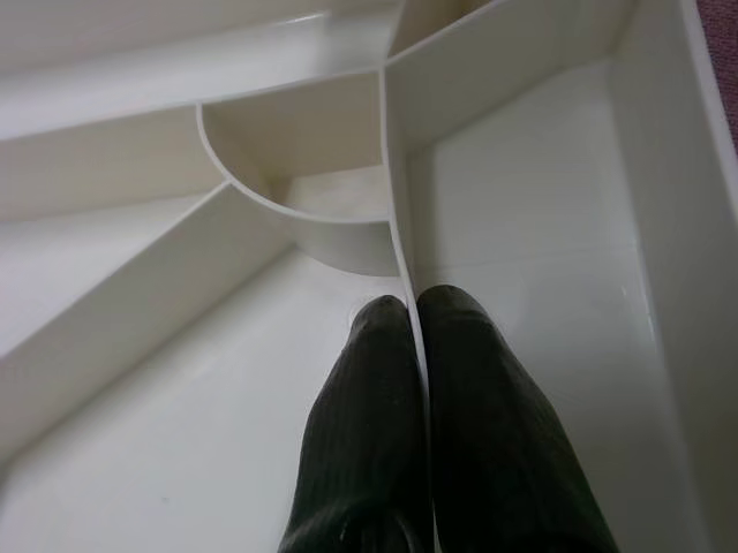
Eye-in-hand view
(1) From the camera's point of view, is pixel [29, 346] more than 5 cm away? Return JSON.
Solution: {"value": true}
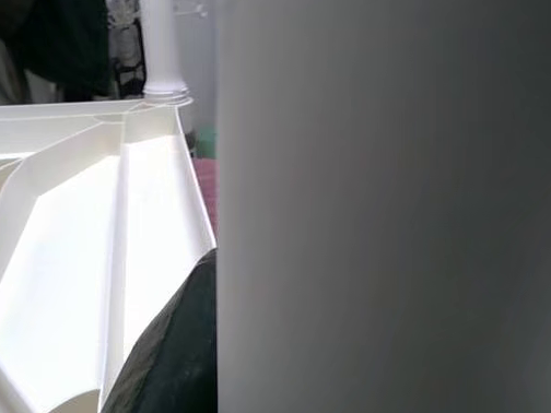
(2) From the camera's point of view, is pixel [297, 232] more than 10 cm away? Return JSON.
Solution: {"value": false}
